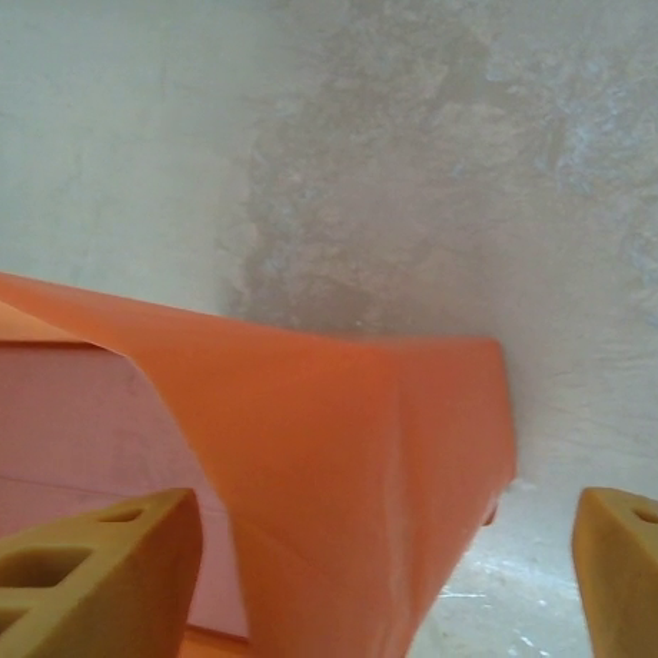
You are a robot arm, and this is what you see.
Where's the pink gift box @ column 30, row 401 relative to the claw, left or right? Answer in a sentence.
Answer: The answer is left.
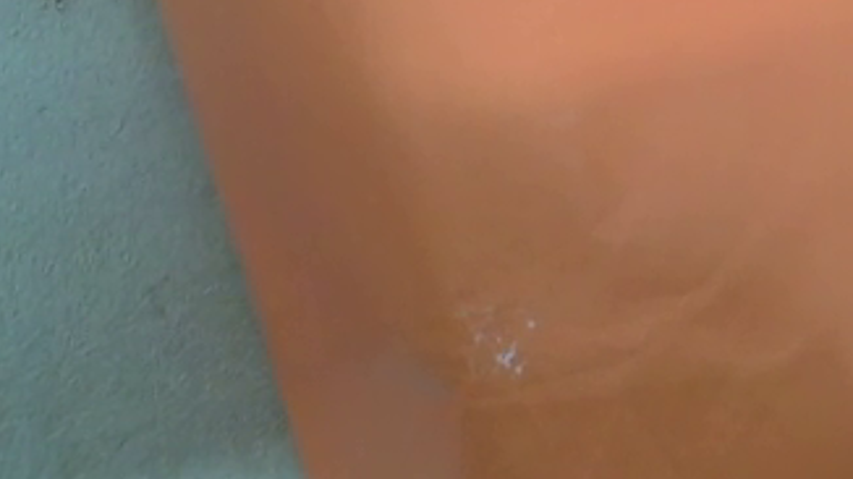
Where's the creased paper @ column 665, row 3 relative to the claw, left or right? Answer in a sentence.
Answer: The answer is right.
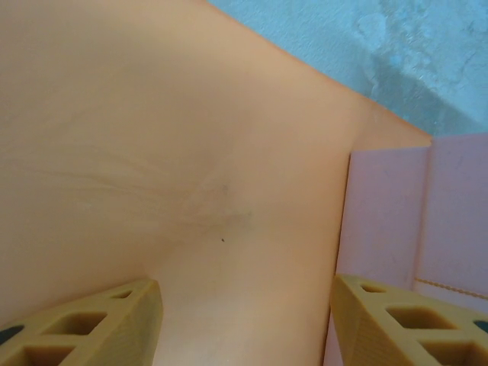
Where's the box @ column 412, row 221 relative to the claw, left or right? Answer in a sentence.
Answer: The answer is right.
